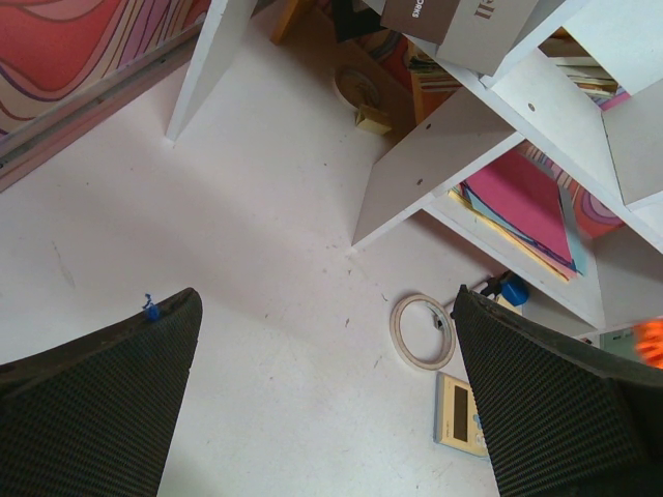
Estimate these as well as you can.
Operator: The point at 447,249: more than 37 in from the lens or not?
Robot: No
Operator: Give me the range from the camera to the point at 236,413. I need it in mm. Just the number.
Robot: 356
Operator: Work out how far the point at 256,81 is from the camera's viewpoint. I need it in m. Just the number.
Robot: 0.536
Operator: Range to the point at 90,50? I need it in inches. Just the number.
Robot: 16.2
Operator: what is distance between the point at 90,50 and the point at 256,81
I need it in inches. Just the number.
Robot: 7.6
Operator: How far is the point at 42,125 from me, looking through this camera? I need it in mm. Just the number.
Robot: 404
